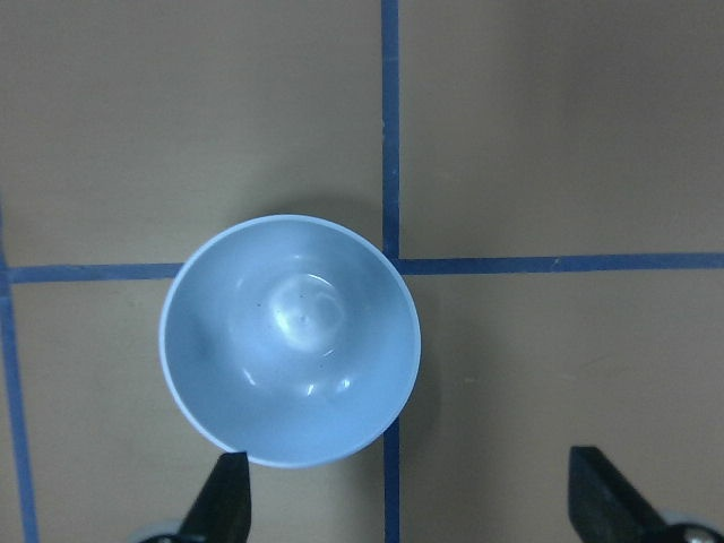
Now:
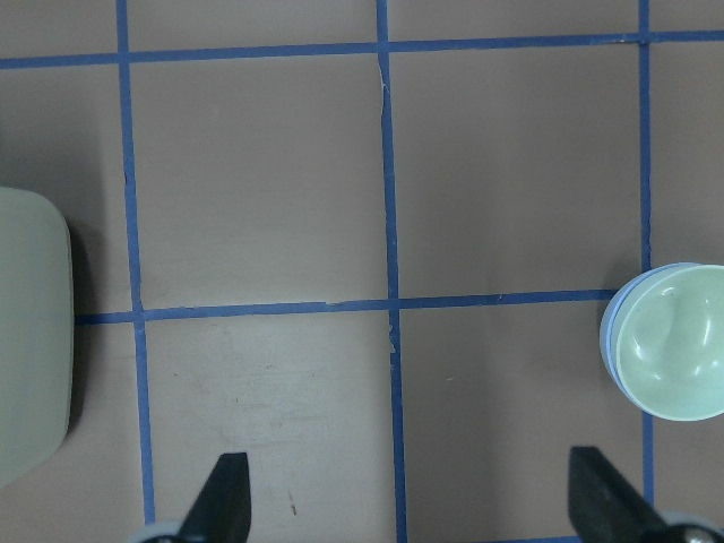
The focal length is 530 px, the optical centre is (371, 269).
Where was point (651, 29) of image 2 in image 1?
out of view
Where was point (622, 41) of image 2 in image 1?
out of view
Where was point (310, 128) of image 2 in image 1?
[273, 20]
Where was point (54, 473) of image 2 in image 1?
out of view
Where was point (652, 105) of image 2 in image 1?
out of view
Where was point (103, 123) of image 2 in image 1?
out of view
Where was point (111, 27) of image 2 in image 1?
out of view
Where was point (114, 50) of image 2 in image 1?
out of view
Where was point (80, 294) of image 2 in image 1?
out of view
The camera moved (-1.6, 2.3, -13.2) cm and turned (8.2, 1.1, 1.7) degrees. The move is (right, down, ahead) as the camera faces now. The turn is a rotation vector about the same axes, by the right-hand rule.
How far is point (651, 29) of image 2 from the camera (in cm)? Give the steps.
Match in image 1: out of view, so can't triangulate
Depth by eye ≈ 47.2 cm
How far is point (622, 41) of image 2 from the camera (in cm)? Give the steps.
Match in image 1: out of view, so can't triangulate
Depth by eye ≈ 47.3 cm
